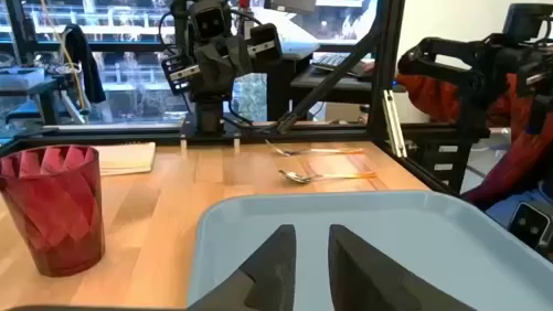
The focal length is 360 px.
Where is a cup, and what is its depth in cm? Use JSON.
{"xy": [46, 178], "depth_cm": 31.7}
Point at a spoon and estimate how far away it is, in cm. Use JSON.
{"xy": [299, 179], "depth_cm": 60.2}
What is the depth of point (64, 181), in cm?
32.7
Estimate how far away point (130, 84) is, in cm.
313.1
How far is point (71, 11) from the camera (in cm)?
281.9
